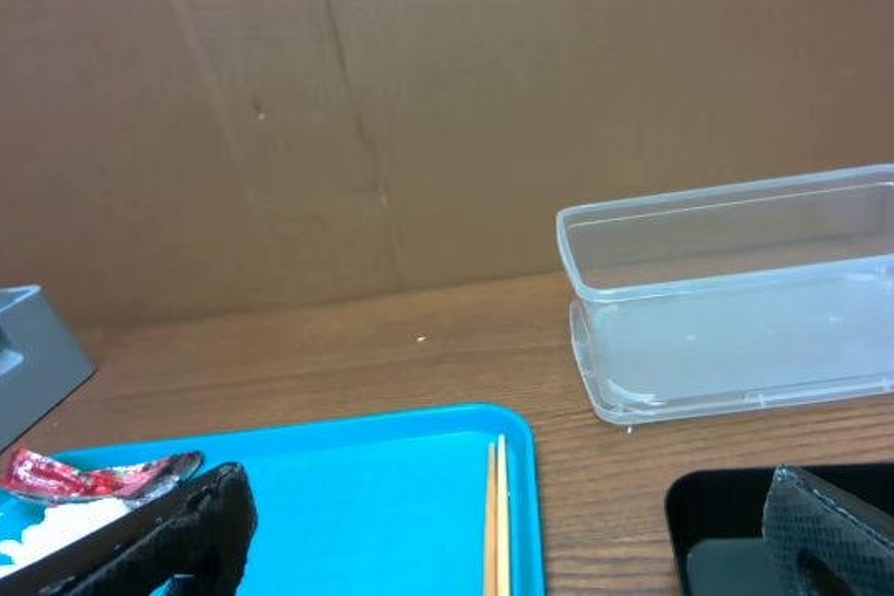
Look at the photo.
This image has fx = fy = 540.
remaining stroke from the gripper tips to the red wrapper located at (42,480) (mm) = 208
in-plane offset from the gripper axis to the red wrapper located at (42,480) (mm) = left: 323, down: 199
